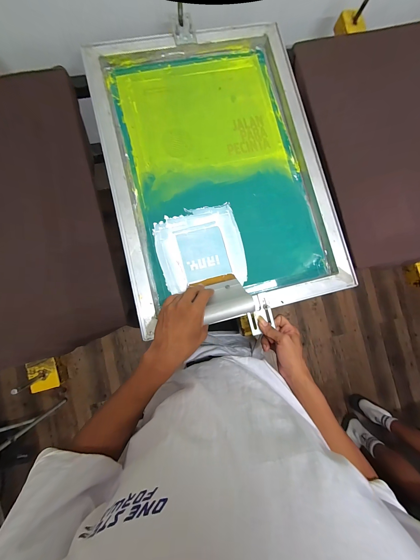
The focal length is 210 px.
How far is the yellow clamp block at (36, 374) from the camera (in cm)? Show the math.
Endpoints: (10, 391), (60, 379)
True span ≈ 10.6 cm
Span in the image = √((60 − 10)² + (391 − 379)²) = 51 px
Depth = focal length × true span / span in the image = 210 × 10.6 / 51 = 43.6 cm
